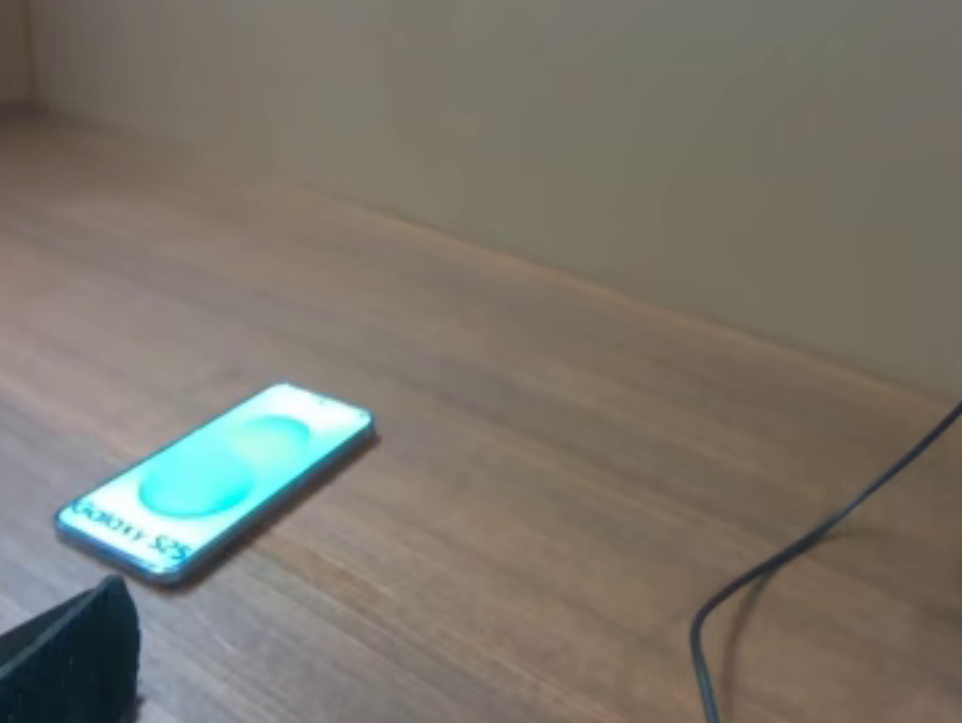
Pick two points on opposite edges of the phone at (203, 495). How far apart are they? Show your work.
Actual size: about 14.1 cm
Edge pixels: (104, 554), (354, 407)
Size in the image = sqrt((354 - 104)^2 + (554 - 407)^2) = 290 px
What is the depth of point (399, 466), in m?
0.44
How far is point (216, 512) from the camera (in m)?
0.37
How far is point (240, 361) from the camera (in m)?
0.51
